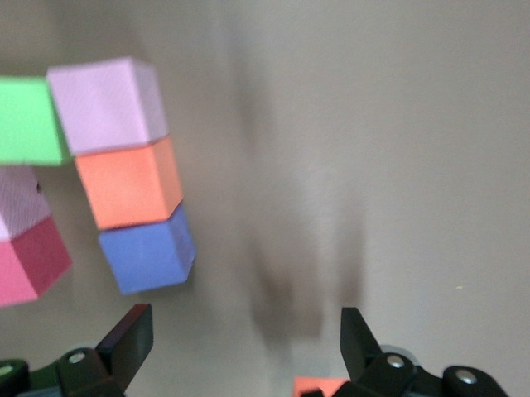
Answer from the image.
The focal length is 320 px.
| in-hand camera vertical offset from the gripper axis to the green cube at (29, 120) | up 11.5 centimetres |
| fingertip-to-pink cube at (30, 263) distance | 22.5 centimetres |
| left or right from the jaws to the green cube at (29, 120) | left |
